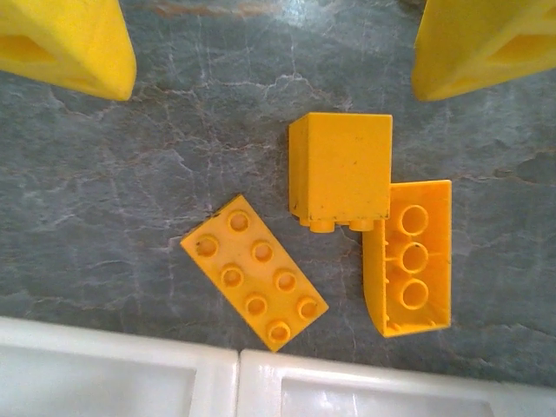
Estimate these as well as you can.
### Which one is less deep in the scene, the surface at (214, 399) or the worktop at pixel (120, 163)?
The surface at (214, 399) is closer.

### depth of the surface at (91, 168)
That's 13.6 centimetres.

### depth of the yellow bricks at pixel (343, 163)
12.1 centimetres, roughly.

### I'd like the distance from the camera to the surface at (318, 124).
Around 11.8 centimetres.

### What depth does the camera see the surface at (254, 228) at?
Roughly 14.0 centimetres.

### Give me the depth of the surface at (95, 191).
I'd estimate 13.7 centimetres.

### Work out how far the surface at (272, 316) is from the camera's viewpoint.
Close to 14.5 centimetres.

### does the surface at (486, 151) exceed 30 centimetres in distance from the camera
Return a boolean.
false

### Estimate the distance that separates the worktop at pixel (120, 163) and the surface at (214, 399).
Around 9.6 centimetres.

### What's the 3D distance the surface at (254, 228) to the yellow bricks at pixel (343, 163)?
4.5 centimetres or so.

